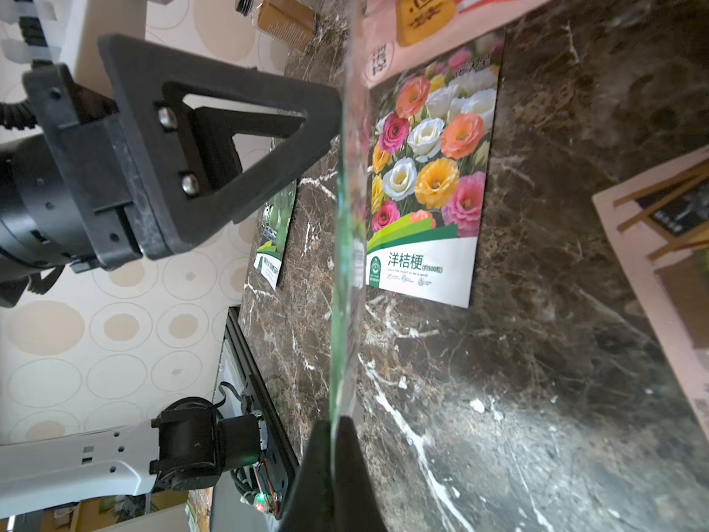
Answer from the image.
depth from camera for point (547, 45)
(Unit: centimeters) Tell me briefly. Measured from the camera, point (547, 45) is 18.0 cm away.
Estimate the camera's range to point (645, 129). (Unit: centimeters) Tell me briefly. The estimated depth of point (645, 129) from the camera is 14.4 cm.
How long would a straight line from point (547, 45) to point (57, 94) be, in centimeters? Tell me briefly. The estimated distance from point (57, 94) to point (547, 45) is 23.7 cm.
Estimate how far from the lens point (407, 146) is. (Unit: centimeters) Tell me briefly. The depth of point (407, 146) is 26.2 cm.
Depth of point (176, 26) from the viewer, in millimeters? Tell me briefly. From the viewpoint of this photo, point (176, 26) is 467 mm away.
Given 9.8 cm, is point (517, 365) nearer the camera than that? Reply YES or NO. NO
